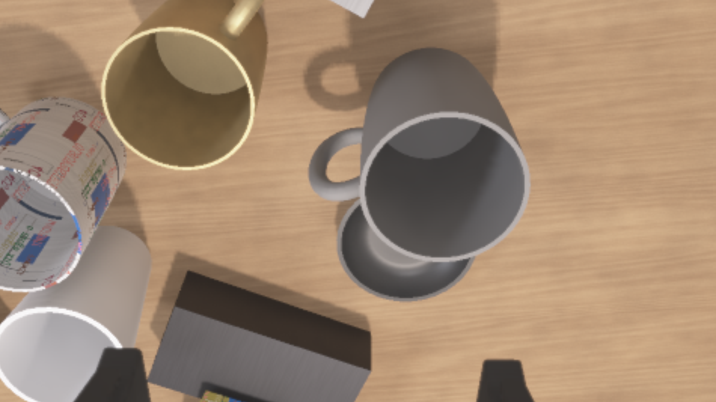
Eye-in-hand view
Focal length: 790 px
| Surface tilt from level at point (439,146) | 0 degrees |
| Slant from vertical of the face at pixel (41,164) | 0 degrees |
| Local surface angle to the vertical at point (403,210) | 1 degree |
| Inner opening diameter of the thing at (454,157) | 3.0 inches |
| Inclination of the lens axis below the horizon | 61 degrees |
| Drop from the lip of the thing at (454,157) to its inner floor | 4.1 inches |
